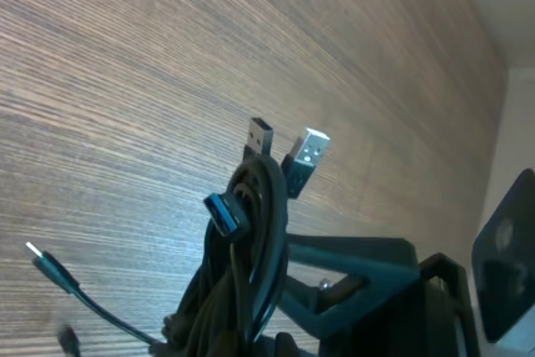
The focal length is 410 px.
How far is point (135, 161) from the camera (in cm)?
27.3
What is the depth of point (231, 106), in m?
0.32
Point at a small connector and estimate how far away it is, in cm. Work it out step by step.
Pixel: (227, 214)
Edges: (216, 194), (239, 238)
Span in pixels = sqrt((239 - 216)^2 + (238 - 194)^2) = 50 px
Actual span: about 1.5 cm
Distance from the camera = focal length * actual span / span in pixels = 410 * 1.5 / 50 = 12.3 cm
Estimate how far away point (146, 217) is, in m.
0.28
